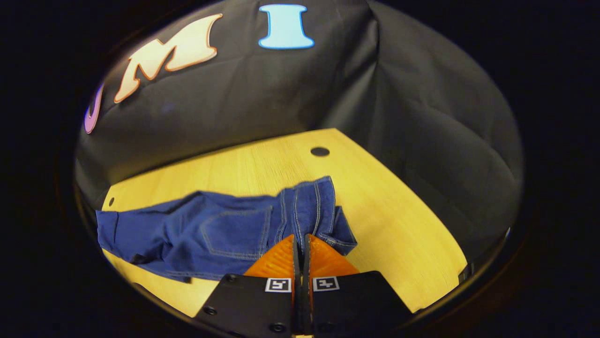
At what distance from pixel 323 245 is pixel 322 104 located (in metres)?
0.495

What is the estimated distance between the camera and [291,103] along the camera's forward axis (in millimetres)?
425

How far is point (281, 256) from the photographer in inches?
3.82

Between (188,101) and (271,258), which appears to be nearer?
(271,258)

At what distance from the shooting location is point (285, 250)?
4.15 inches

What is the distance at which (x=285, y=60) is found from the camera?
12.43 inches

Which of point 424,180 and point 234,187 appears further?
point 424,180

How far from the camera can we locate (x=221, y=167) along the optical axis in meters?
0.378

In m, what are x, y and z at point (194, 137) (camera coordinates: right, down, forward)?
(-0.328, -0.122, 0.372)

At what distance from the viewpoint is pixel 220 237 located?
184 millimetres

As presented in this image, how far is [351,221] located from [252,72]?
1.548 ft

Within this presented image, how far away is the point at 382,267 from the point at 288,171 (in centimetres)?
30.8

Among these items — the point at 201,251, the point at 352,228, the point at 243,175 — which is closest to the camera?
the point at 201,251

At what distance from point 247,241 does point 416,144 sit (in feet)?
2.286

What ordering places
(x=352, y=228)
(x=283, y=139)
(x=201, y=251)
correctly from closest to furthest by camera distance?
(x=201, y=251) < (x=352, y=228) < (x=283, y=139)

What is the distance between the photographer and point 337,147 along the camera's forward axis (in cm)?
45.2

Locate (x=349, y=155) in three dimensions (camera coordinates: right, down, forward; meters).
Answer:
(0.139, -0.056, 0.417)

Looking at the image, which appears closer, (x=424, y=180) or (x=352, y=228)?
(x=352, y=228)

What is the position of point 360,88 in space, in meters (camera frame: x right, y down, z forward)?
(0.240, -0.383, 0.490)

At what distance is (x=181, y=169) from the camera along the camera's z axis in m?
0.373

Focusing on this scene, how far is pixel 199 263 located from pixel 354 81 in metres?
0.730

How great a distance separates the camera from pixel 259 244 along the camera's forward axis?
183 mm

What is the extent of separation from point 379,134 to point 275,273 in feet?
2.476
